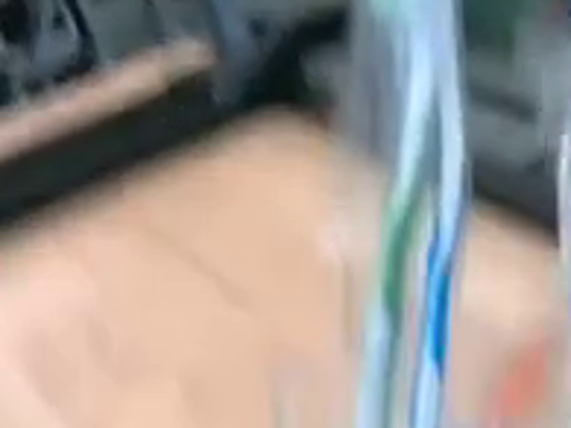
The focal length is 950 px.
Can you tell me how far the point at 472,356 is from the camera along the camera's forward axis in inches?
14.37

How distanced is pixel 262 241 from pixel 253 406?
4.84 inches

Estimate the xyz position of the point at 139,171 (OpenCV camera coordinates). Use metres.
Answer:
(-0.081, -0.024, 0.605)

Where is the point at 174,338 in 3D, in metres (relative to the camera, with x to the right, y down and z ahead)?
(-0.046, 0.055, 0.441)

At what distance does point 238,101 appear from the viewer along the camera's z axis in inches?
24.54

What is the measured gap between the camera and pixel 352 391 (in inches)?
14.40

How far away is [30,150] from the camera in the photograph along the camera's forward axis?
2.079 ft

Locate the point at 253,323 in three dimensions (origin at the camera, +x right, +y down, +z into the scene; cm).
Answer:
(-1.2, 4.8, 43.1)

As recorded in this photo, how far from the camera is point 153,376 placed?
420 millimetres

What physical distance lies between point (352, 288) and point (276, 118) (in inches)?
8.44

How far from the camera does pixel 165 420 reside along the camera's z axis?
392 mm

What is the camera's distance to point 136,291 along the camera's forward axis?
486 millimetres

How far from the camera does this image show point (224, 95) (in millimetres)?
622

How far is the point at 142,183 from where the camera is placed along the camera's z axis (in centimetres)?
59.1

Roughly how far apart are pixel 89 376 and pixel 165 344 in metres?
0.033
